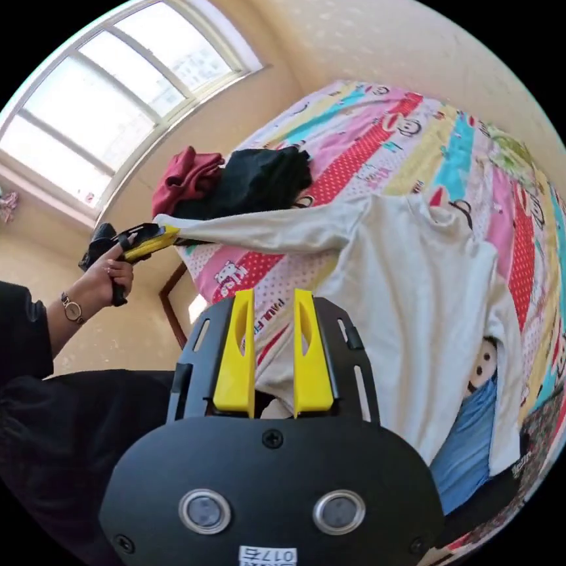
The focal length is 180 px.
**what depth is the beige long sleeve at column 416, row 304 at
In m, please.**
Estimated at 0.335 meters.

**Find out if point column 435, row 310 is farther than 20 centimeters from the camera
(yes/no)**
Yes

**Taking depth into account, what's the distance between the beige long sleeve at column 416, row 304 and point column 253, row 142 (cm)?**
Somewhere around 96.0 centimeters.

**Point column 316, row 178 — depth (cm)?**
54.9 centimeters from the camera.

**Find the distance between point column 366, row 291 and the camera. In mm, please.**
Looks like 379 millimeters.

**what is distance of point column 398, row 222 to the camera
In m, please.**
The camera is 0.408 meters from point column 398, row 222.

